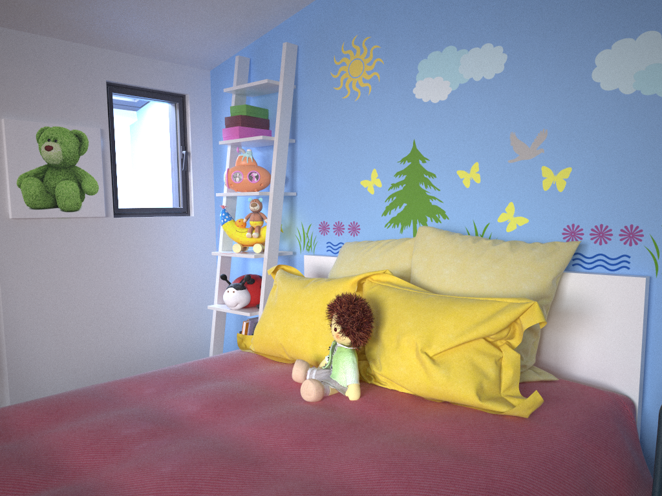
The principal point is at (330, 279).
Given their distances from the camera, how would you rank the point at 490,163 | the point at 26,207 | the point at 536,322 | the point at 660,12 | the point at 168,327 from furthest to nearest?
the point at 168,327, the point at 26,207, the point at 490,163, the point at 660,12, the point at 536,322

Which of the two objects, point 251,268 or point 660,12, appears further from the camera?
point 251,268

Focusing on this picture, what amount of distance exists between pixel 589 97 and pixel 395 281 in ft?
3.06

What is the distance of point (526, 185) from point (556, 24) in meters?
0.57

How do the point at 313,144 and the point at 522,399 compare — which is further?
the point at 313,144

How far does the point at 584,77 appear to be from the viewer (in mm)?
2002

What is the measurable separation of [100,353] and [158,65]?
5.16 ft

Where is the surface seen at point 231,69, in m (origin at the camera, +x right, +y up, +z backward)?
(-0.56, 1.18, -3.22)

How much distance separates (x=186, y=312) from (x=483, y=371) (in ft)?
7.01

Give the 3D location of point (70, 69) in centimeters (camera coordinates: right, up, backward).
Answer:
(-125, 101, -275)

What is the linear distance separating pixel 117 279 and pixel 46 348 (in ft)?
1.59

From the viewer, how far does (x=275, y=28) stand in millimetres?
2966

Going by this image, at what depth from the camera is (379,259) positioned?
2291 mm

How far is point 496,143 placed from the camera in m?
2.24

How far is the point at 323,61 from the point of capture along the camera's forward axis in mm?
2773

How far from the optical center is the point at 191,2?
8.50 feet

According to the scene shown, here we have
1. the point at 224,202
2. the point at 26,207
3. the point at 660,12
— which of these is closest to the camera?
the point at 660,12

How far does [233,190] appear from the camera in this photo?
10.1 feet

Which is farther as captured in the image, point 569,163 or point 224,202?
point 224,202

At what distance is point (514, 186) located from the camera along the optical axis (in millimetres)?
2208

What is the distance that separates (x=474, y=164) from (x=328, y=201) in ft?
2.63

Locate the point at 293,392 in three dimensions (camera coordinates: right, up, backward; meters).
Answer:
(-0.12, -0.36, -1.82)

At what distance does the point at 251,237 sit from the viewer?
289 cm
